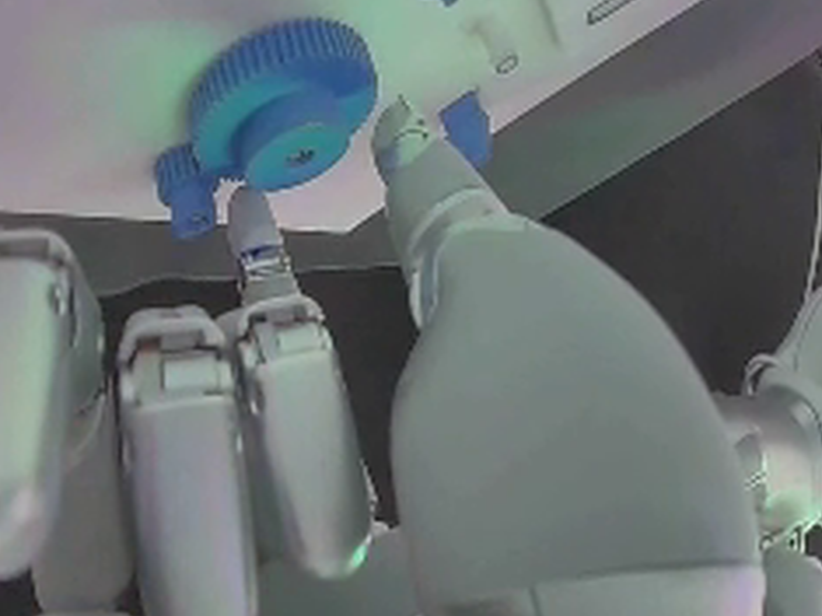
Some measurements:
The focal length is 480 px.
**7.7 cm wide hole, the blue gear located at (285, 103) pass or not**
yes

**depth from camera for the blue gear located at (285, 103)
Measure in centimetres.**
12.9 cm

